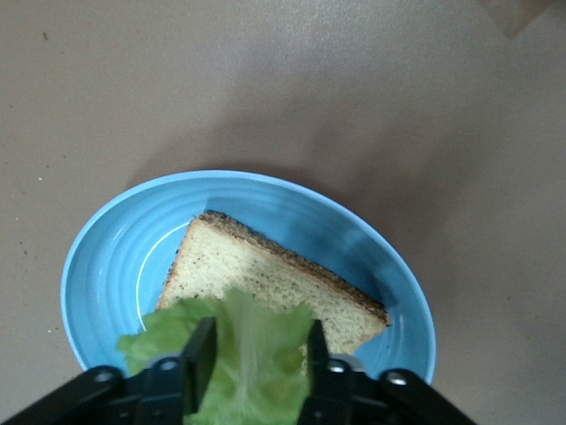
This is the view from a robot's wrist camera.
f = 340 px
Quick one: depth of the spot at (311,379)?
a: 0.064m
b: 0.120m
b: 0.120m
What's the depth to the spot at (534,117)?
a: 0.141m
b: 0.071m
a: 0.141m
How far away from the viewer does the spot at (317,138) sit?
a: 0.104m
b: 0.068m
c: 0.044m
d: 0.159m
d: 0.159m
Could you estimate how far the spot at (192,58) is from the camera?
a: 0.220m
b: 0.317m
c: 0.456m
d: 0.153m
d: 0.153m
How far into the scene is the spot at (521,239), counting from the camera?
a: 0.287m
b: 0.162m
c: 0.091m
b: 0.162m
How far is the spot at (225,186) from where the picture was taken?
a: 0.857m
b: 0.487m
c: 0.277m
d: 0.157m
d: 0.157m
